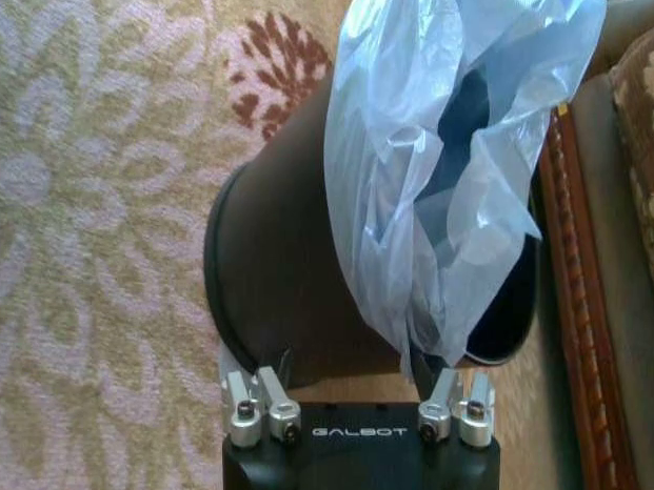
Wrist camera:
How far is the spot at (155, 431) from me, looking through this camera? Answer in centimetres. Answer: 32.7 centimetres
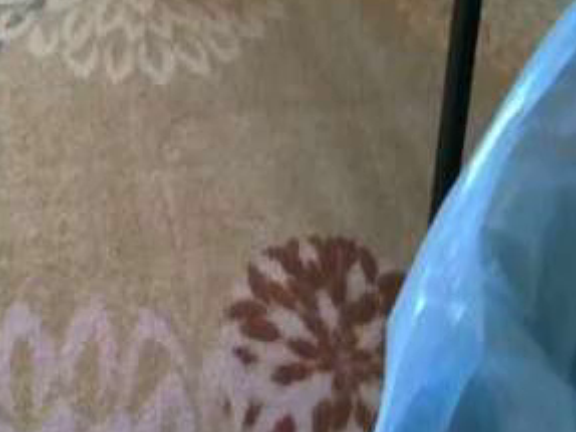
How far is the spot at (300, 161) from me, looking through this camera? Answer in centimetres. Answer: 68.7 centimetres
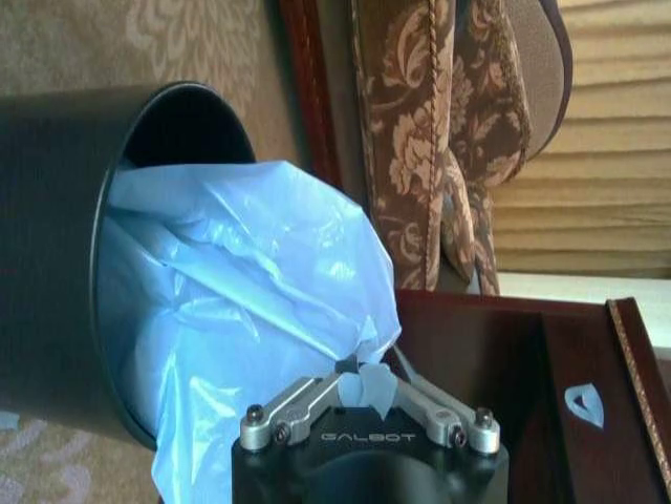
How far is the bag near (241, 305) from me, looking through this camera? Answer in centimetres. Answer: 23.5 centimetres
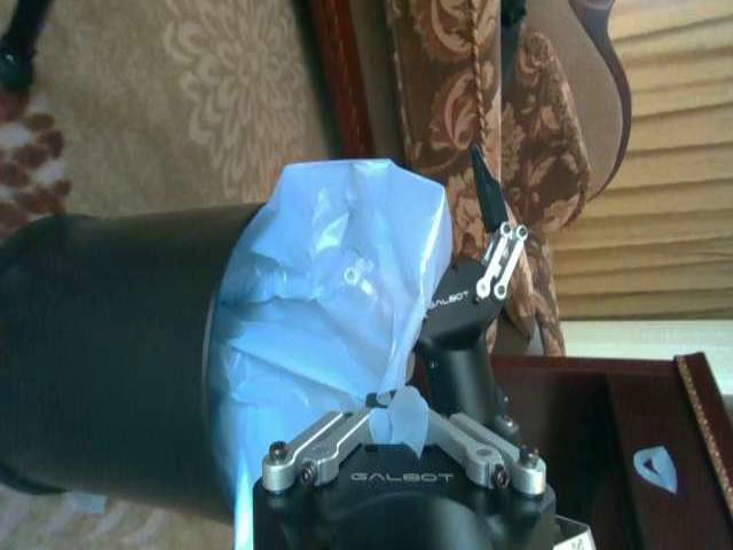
How far is the black wall near (103, 354) from me, looking through this camera? Answer in centimetres. Answer: 28.0 centimetres
